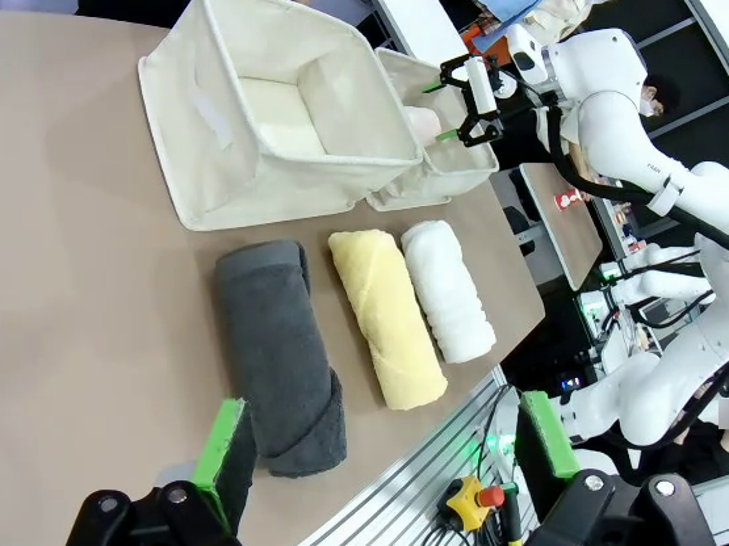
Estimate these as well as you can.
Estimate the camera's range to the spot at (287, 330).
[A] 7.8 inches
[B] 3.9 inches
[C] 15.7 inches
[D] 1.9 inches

C

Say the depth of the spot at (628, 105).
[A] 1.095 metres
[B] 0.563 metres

B

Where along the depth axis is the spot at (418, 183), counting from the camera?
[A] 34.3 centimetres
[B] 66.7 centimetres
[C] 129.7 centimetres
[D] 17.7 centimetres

B

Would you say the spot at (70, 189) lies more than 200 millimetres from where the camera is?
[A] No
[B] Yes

B

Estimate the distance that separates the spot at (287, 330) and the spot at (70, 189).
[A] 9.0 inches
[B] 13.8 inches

A

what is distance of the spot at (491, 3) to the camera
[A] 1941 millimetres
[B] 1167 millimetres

A

